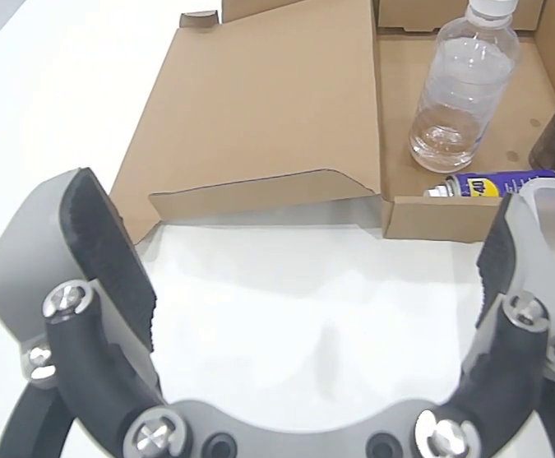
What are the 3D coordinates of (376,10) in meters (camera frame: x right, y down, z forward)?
(0.124, -0.275, 0.458)

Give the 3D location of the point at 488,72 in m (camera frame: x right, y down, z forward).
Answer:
(0.154, -0.112, 0.264)

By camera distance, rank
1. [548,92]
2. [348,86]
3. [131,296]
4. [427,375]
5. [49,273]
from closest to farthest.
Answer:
[49,273], [131,296], [427,375], [348,86], [548,92]

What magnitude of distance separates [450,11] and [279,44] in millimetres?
221

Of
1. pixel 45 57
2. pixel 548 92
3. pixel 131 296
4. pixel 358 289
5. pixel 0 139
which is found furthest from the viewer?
pixel 45 57

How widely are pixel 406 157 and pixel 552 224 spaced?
0.480 feet

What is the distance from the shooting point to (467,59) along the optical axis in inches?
10.35

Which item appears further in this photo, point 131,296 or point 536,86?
point 536,86

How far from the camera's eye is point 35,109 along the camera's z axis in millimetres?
488

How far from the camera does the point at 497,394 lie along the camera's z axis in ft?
0.23

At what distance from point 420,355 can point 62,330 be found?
0.936ft

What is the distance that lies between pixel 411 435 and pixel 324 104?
1.120 feet

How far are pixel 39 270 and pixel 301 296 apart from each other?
0.867 feet

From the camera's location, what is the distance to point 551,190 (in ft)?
0.84

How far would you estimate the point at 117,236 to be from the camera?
118 millimetres

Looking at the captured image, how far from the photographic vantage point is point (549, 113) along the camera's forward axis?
1.302 ft

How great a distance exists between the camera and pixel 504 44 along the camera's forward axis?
253mm

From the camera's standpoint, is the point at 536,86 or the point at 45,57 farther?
the point at 45,57

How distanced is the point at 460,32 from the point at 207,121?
262 millimetres

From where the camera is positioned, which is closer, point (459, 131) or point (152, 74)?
point (459, 131)

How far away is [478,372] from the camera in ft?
0.25

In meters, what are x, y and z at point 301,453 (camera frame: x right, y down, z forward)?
(0.004, 0.034, 0.065)

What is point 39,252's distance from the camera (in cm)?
9.5
